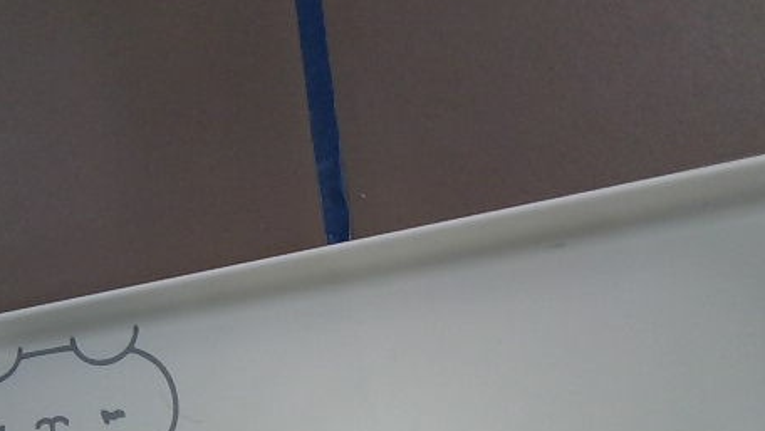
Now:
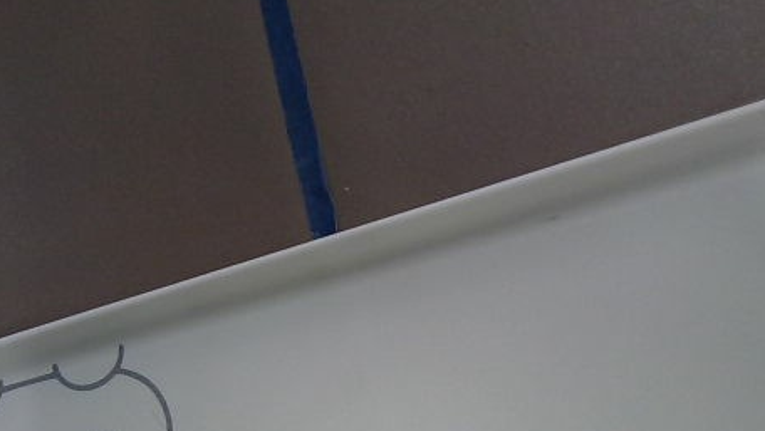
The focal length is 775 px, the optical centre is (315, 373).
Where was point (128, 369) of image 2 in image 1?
[141, 349]
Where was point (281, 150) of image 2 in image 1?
[303, 150]
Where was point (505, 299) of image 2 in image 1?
[504, 320]
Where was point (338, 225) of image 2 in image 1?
[351, 230]
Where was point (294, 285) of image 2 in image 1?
[304, 286]
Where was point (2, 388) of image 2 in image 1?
[21, 355]
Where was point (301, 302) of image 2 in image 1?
[309, 302]
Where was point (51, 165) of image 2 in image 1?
[81, 142]
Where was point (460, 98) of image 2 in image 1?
[481, 117]
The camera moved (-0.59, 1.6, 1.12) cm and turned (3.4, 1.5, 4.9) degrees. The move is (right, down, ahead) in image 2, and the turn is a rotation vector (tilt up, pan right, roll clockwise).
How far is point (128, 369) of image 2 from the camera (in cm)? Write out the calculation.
Match in image 1: (141, 349)
Lens distortion: small
Without the rotation = (141, 349) rotated by (-3.4, -1.5, -4.9) degrees = (120, 411)
Disparity in y = 411 - 369 = 42 px
Pixels from centre = 411 - 373 = 38 px
Depth = (focal length * move down - pixels from centre * move ahead) / disparity = (775 * 1.6 - 38 * 1.12) / 42 = (1240 - 42.56) / 42 = 1197.44 / 42 = 28.5 cm
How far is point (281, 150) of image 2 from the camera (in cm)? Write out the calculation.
Match in image 1: (303, 150)
Lens distortion: small
Without the rotation = (303, 150) rotated by (-3.4, -1.5, -4.9) degrees = (266, 201)
Disparity in y = 201 - 150 = 51 px
Pixels from centre = 201 - 373 = -172 px
Depth = (focal length * move down - pixels from centre * move ahead) / disparity = (775 * 1.6 - (-172) * 1.12) / 51 = (1240 - (-192.64)) / 51 = 1432.64 / 51 = 28.1 cm
